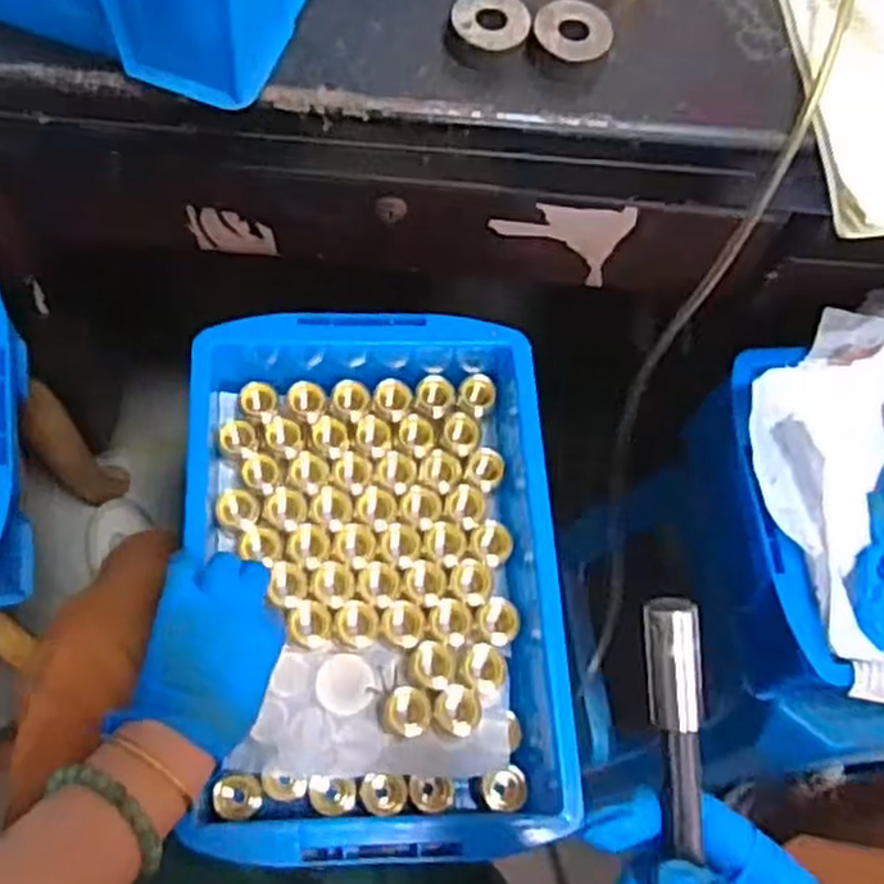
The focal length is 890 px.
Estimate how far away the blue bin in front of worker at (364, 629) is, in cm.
61.6
